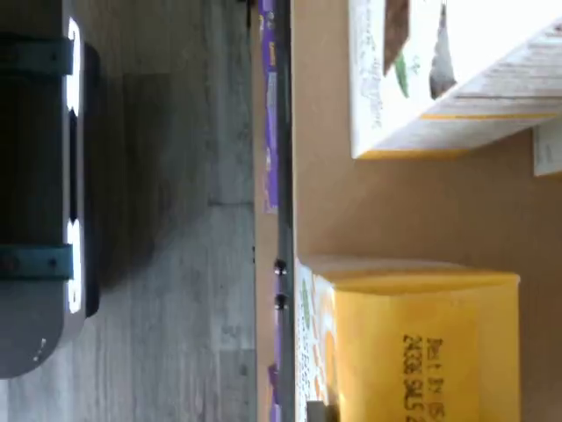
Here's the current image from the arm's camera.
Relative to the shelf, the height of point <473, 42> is 14.0 centimeters.
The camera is 26.0 centimeters above the shelf.
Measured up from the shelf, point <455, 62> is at 13.0 centimeters.
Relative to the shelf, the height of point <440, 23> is 12.3 centimeters.
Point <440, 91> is 11.7 centimeters above the shelf.
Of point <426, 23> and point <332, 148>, point <426, 23> is higher.
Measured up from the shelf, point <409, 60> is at 9.6 centimeters.
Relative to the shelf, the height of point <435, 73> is 11.7 centimeters.
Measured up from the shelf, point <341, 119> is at 0.0 centimeters.
